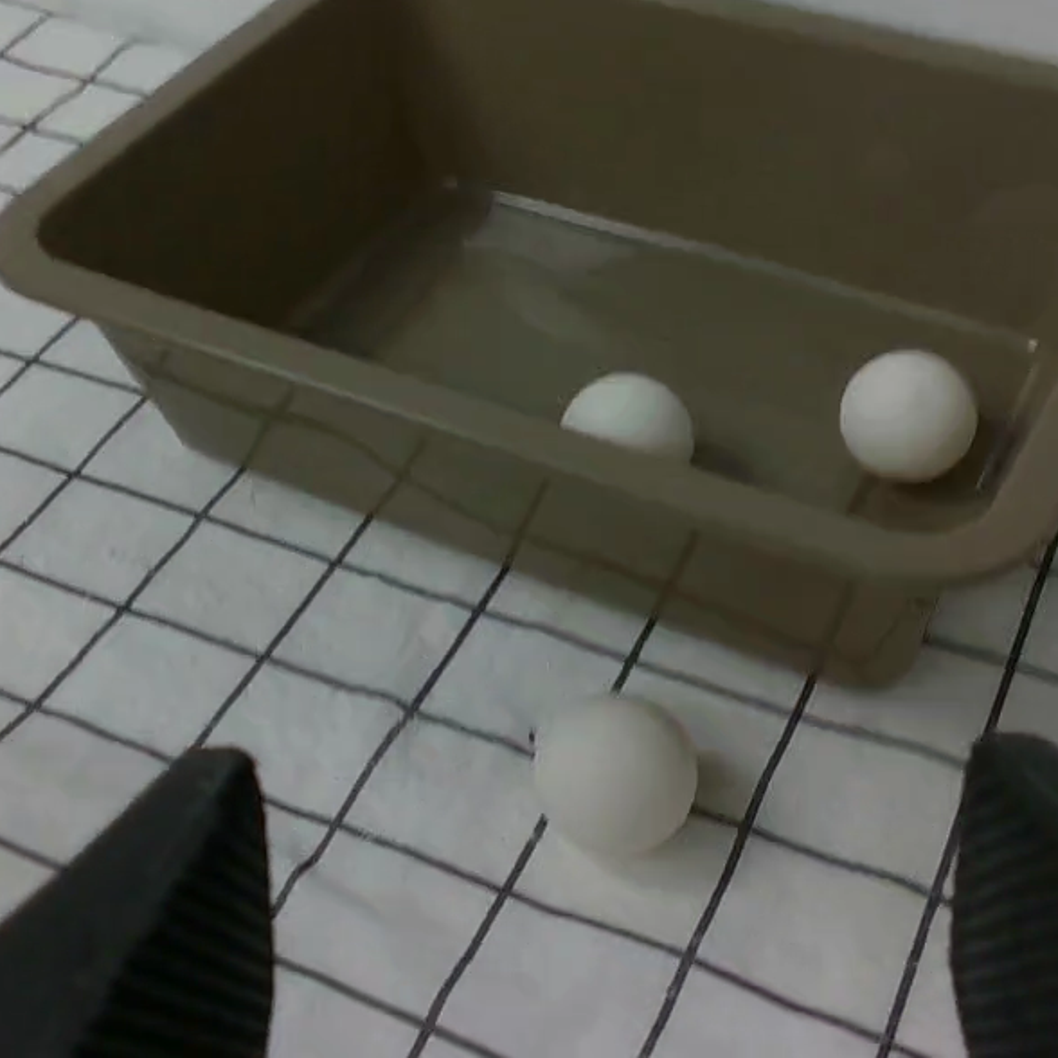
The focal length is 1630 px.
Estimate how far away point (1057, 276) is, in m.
0.526
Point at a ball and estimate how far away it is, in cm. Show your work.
Pixel: (909, 403)
Endpoints: (861, 369), (955, 463)
Size in the image = sqrt((955 - 861)**2 + (463 - 369)**2) = 133 px
Real size ~ 3.9 cm
Depth = focal length * real size / size in the image = 1630 * 3.9 / 133 = 47.8 cm
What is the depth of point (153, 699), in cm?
44.9
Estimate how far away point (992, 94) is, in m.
0.503
